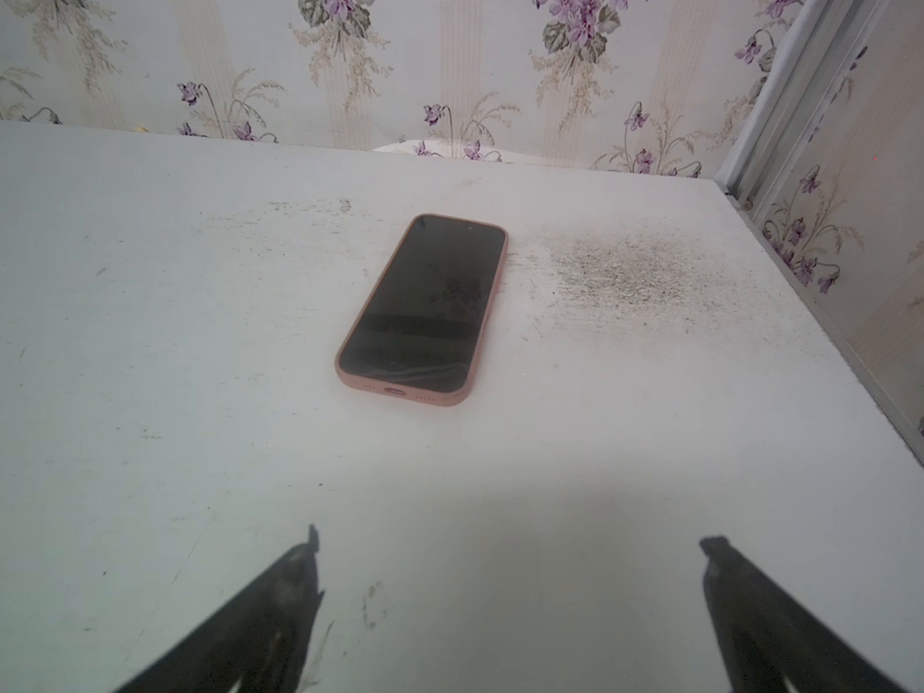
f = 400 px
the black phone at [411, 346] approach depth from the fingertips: 5.5 inches.
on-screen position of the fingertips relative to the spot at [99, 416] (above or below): Below.
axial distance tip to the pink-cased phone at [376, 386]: 4.6 inches.
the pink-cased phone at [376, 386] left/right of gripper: Left.
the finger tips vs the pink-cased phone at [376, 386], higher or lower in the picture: Lower.
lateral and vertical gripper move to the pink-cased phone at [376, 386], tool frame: Left by 2.8 inches, then down by 1.1 inches.
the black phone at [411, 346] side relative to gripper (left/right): Left.
